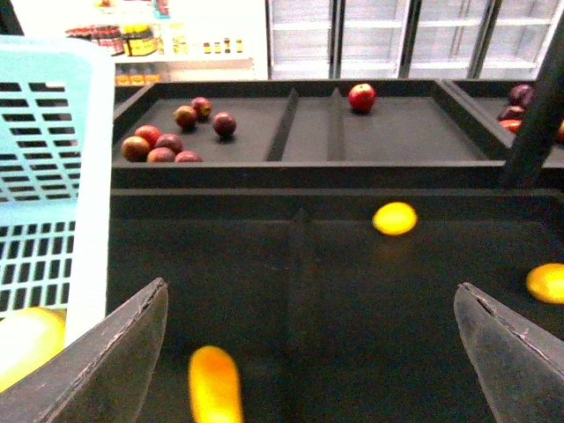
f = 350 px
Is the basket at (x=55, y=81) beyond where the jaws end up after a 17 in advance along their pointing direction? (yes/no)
no
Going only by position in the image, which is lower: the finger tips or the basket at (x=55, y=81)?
the finger tips
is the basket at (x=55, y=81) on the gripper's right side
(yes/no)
no
